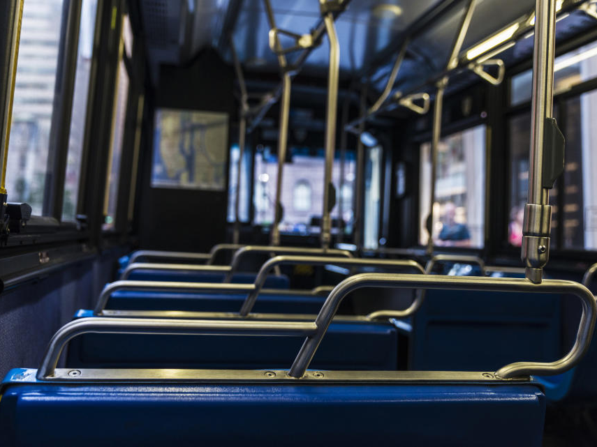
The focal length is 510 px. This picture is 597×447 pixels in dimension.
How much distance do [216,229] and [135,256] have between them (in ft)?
8.44

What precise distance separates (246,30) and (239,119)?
166 centimetres

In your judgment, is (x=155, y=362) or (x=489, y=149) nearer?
(x=155, y=362)

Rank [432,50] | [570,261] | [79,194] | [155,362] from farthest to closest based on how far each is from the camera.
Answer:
[432,50] → [570,261] → [79,194] → [155,362]

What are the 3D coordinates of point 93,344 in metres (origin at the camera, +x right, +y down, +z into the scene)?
(-0.46, 0.27, 1.12)

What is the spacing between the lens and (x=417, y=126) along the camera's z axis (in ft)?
20.4

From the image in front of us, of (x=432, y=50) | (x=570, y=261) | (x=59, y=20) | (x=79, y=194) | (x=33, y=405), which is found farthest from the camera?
(x=432, y=50)

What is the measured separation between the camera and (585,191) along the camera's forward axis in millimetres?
3800

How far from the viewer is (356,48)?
4.72 meters

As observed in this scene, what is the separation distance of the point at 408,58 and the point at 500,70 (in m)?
2.15

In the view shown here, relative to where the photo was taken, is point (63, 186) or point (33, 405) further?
point (63, 186)

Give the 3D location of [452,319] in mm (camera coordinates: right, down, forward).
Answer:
(574, 356, 1886)

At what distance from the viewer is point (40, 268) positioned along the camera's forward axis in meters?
1.38

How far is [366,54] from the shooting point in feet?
16.0

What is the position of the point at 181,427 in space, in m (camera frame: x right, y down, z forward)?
(-0.15, 0.26, 0.64)

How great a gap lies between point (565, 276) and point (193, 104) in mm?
3565

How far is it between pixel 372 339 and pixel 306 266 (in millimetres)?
4065

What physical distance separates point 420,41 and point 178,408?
14.3 ft

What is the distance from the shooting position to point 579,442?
1.80m

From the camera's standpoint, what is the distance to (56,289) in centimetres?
171

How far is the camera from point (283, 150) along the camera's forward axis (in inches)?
96.6

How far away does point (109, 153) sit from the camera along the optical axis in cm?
264

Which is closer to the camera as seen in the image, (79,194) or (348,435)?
(348,435)
